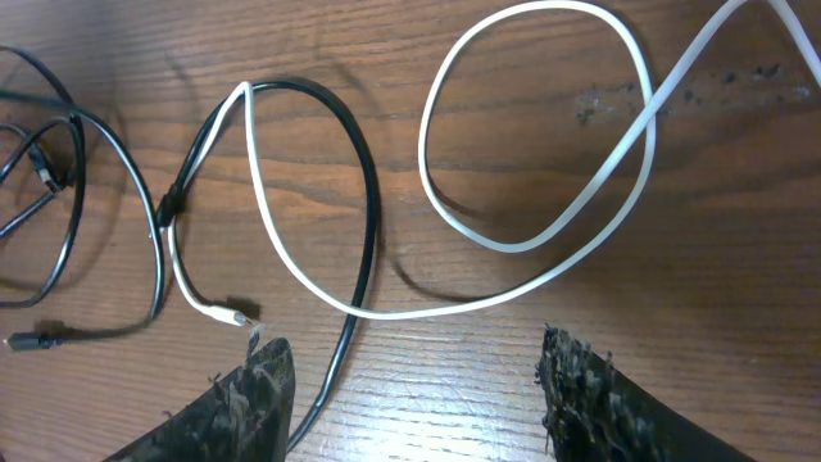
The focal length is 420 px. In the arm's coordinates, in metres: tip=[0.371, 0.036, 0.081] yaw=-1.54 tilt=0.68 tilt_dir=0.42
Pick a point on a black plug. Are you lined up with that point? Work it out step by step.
Black plug: at (23, 340)
Going straight down, the gripper lands at: (467, 350)
Offset right in the image ≈ -0.265 m
Offset up in the image ≈ -0.004 m
Image right, in the arm's axes = (cos(yaw), sin(yaw)) = (cos(-1.54), sin(-1.54)) = (0.031, -1.000)
Image up, in the arm's axes = (-sin(yaw), cos(yaw)) = (1.000, 0.031)
Move = offset right × image right + offset up × image up = -0.265 × (0.031, -1.000) + (-0.004) × (1.000, 0.031) = (-0.012, 0.265) m
Target = tip + move = (0.371, 0.036) + (-0.012, 0.265) = (0.359, 0.301) m
Length of the move = √((-0.012)² + 0.265²) = 0.265 m
Lined up (within 0.02 m)? 0.265 ≥ 0.02, so no
